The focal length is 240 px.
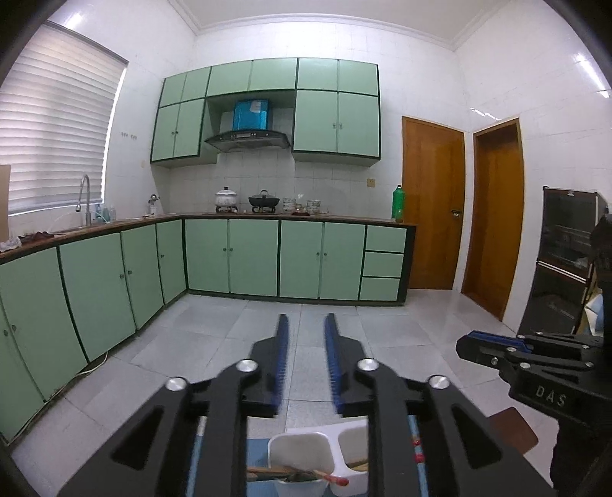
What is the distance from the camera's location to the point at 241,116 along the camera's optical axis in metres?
1.929

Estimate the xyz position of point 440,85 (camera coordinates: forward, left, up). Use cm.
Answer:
(197.0, -170.2, 220.6)

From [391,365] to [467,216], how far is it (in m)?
2.137

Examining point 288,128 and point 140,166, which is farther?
point 288,128

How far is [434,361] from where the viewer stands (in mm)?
1232

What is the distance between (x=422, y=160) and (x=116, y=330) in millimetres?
3179

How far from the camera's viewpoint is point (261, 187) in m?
2.374

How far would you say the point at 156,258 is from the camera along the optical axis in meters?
1.554

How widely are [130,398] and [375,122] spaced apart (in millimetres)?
2625

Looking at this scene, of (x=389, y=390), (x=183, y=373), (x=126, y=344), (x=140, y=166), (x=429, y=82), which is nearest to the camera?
(x=389, y=390)

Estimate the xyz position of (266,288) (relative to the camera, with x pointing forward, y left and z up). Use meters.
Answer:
(2.074, 0.352, -0.252)

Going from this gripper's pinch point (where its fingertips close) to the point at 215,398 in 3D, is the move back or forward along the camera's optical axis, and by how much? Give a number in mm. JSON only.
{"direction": "back", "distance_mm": 71}

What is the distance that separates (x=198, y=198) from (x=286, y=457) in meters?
2.679

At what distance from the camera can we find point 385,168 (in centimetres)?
228.5

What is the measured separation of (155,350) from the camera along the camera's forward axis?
3.866 feet

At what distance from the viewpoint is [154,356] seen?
1121 millimetres

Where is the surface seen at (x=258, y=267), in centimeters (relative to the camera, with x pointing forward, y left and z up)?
(203.0, 41.9, -6.6)

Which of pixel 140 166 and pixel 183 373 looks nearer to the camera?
pixel 183 373

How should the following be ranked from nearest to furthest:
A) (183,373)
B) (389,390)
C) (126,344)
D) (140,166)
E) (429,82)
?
(389,390)
(183,373)
(126,344)
(140,166)
(429,82)

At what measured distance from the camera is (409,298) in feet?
7.420

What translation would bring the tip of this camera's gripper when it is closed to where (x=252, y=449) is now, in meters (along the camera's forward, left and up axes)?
(0.153, 0.088, -0.275)

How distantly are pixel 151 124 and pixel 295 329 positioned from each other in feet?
8.115

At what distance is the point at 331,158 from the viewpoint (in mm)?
2039

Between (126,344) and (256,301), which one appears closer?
(126,344)

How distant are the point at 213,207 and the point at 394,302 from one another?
2.133 meters

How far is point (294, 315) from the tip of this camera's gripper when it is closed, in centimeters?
178.6

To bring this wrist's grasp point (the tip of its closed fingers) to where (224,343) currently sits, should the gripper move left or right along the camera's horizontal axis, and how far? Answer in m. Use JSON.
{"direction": "left", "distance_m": 0.528}
